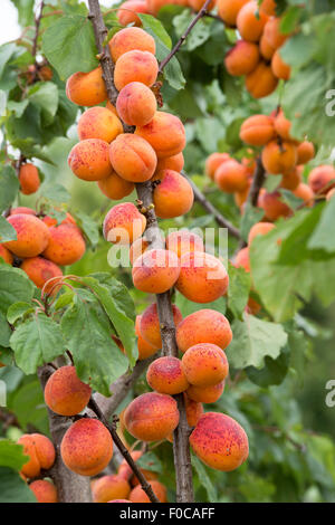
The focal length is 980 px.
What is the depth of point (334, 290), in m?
0.610
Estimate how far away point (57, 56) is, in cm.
91.2
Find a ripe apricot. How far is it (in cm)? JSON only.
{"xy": [86, 447], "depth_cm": 78.5}
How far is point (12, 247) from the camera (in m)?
0.980
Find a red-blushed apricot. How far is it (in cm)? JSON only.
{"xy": [220, 441], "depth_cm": 77.0}
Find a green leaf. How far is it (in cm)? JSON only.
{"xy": [70, 46], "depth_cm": 88.9}
